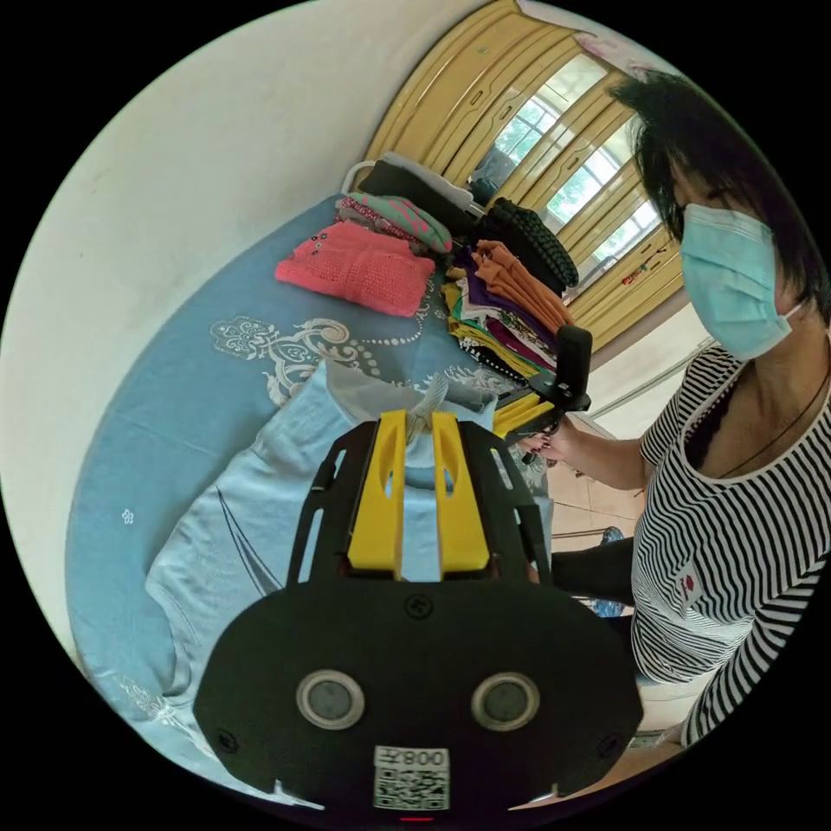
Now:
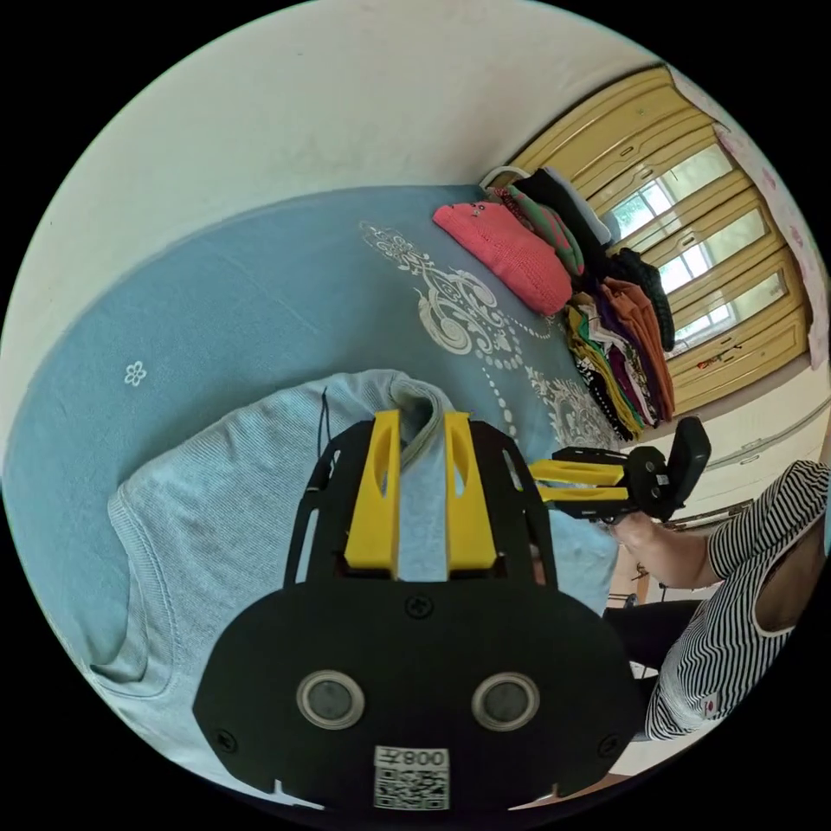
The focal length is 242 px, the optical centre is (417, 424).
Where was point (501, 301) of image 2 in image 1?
[355, 328]
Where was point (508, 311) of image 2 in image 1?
[364, 334]
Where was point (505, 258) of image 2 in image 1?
[347, 286]
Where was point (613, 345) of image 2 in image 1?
[487, 317]
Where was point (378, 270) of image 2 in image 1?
[232, 372]
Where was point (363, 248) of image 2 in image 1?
[218, 356]
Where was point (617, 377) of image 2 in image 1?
[505, 343]
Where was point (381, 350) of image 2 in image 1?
[245, 442]
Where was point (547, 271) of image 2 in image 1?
[389, 280]
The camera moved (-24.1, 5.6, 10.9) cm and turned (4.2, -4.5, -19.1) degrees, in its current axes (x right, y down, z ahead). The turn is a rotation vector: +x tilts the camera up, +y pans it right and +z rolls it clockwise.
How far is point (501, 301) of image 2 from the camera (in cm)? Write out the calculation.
Match in image 1: (355, 328)
Lens distortion: too large to triangulate
Depth ≈ 53.5 cm
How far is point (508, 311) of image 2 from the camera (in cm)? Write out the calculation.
Match in image 1: (364, 334)
Lens distortion: too large to triangulate
Depth ≈ 53.7 cm
